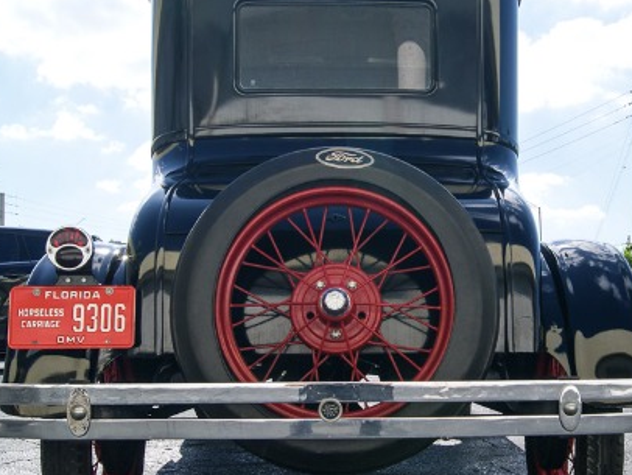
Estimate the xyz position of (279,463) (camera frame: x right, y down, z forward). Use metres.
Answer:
(-0.12, 0.71, 2.66)

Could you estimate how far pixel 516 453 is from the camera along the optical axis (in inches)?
215

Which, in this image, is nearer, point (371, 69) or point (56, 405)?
point (56, 405)

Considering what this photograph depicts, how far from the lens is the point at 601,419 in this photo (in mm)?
2529

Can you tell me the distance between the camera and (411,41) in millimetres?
3725

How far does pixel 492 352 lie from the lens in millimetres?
2668

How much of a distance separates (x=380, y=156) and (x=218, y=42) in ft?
4.18

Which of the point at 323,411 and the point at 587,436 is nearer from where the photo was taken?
the point at 323,411

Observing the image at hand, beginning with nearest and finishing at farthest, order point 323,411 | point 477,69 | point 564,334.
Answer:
point 323,411, point 564,334, point 477,69

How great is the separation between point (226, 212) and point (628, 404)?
1.44 metres

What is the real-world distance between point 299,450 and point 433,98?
1759mm

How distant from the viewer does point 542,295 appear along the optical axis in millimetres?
3046

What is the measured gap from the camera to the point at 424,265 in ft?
9.49

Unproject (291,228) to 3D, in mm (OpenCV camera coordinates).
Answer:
(-85, -33, 3022)

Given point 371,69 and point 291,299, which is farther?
point 371,69

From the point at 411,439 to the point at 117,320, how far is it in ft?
3.41

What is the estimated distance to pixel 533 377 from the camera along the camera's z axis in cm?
317

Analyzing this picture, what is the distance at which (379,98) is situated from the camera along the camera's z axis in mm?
3686

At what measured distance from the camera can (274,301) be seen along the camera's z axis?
3013 millimetres

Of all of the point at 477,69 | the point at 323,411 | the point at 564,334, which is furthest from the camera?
the point at 477,69

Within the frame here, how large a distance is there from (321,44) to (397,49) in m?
0.34

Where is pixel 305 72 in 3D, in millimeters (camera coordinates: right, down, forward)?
(-43, -727, 3751)

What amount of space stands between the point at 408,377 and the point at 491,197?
79 centimetres
